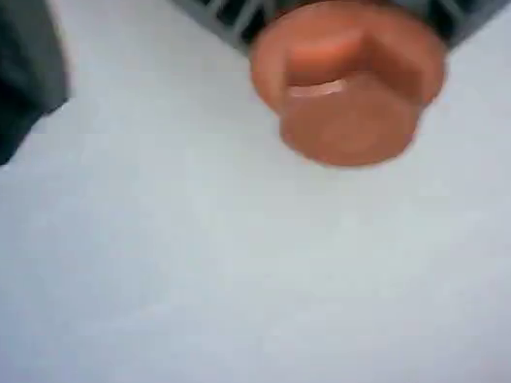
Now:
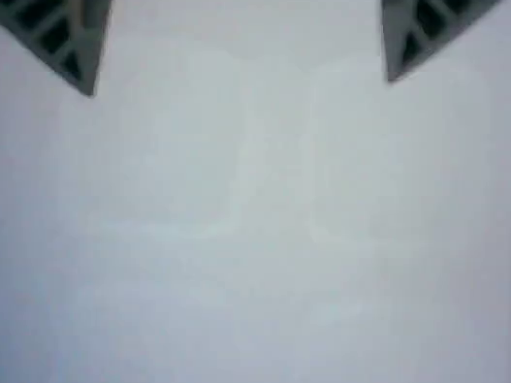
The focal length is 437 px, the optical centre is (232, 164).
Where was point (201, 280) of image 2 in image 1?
out of view
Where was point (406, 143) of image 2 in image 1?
[191, 243]
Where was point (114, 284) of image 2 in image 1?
out of view
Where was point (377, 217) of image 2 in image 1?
[186, 316]
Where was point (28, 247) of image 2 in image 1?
out of view
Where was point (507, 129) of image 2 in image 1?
[264, 205]
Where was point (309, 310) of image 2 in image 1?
out of view
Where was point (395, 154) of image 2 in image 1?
[184, 256]
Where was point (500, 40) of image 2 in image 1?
[237, 138]
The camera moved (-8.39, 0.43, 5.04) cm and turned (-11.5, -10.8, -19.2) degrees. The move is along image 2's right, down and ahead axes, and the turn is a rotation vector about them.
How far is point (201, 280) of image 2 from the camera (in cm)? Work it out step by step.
Match in image 1: out of view, so can't triangulate
Estimated depth ≈ 26.4 cm
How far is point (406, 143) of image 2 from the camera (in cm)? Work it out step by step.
Match in image 1: (191, 243)
Lens distortion: small
With the camera's turn undone = (191, 243) rotated by (11.5, 10.8, 19.2) degrees = (264, 152)
Shift in x = 264 - 406 = -142 px
Pixels from centre = 264 - 232 = 32 px
Depth = (focal length · move right - pixels from centre · move ahead) / shift = (437 · (-8.39) - 32 · 5.04) / (-142) = (-3666.43 - 161.28) / (-142) = -3827.71 / (-142) = 27.0 cm
